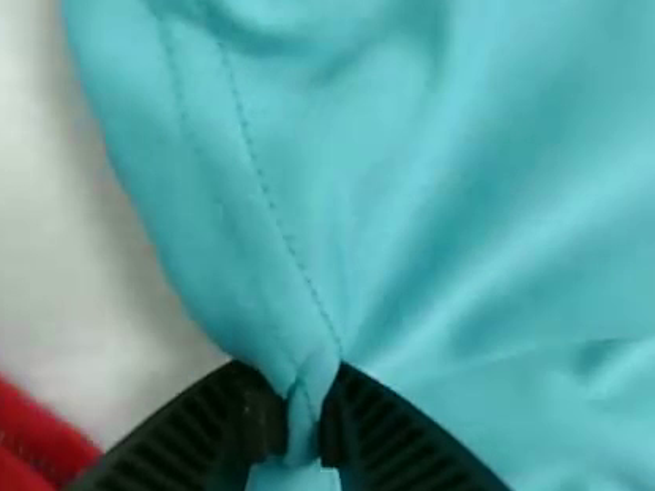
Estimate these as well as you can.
Length of the straight line joining pixel [420, 354] and the teal shirt at pixel [507, 176]? Answer in a sentence.
Answer: From pixel [420, 354] to the teal shirt at pixel [507, 176] it is 38 mm.
Measure the straight-line distance from pixel [7, 367] to pixel [82, 16]. Answer in a sentence.
Answer: The estimated distance from pixel [82, 16] to pixel [7, 367] is 76 mm.
What's the z-distance of pixel [420, 354] from the camera? Answer in a sentence.
Answer: The camera sees pixel [420, 354] at a depth of 139 mm.
Of the teal shirt at pixel [507, 176] and pixel [82, 16], which has the smaller depth? Answer in a sentence.
Answer: In the comparison between the teal shirt at pixel [507, 176] and pixel [82, 16], the closer to the camera is pixel [82, 16].
